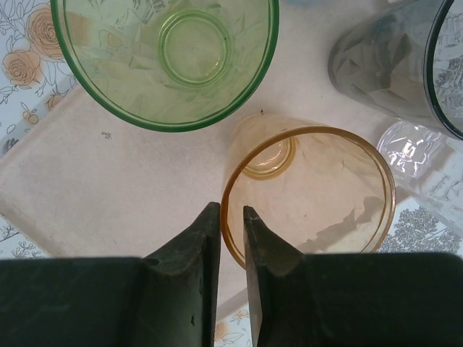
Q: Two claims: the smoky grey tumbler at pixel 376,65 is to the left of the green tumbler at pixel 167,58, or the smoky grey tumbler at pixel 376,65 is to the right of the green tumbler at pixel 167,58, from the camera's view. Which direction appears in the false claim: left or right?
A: Left
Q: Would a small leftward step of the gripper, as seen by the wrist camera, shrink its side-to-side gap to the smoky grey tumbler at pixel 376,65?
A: No
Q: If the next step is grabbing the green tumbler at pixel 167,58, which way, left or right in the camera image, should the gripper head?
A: Left
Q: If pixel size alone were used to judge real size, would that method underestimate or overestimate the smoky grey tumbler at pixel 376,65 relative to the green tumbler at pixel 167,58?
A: Overestimate
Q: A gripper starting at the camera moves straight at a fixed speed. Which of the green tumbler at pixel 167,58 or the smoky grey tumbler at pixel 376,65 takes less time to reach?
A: The smoky grey tumbler
